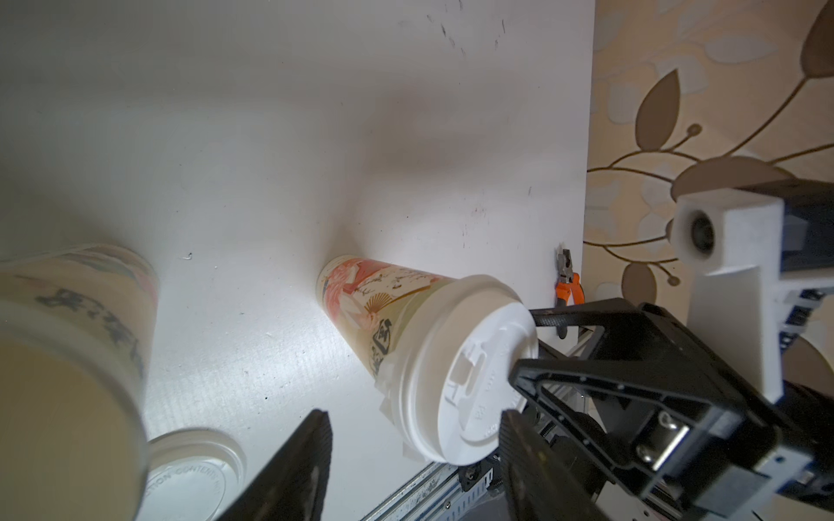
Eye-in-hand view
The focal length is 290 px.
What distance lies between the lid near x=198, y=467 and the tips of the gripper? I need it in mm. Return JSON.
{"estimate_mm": 224}
